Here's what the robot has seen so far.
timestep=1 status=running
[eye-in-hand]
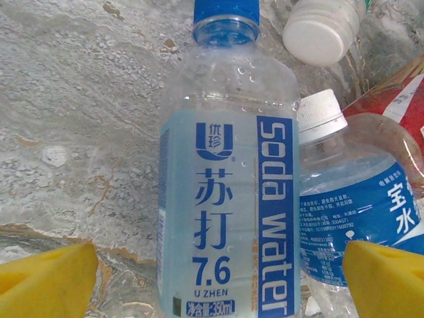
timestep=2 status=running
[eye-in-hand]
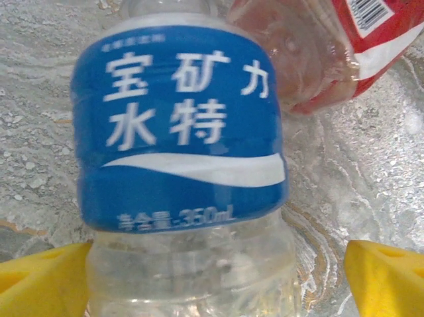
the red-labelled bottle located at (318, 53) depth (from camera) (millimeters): 78
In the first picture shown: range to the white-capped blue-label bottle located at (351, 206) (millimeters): 108
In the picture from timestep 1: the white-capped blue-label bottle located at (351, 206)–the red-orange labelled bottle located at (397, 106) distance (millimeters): 61
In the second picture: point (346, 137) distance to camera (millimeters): 136
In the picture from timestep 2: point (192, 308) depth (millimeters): 71
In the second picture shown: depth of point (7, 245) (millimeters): 101
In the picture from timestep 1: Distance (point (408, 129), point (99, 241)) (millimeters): 161
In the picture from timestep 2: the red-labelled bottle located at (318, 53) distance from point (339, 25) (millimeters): 9
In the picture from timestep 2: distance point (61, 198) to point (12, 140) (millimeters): 31
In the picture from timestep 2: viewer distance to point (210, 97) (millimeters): 60
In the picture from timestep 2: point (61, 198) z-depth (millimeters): 106
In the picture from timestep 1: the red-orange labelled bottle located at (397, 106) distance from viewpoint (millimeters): 129
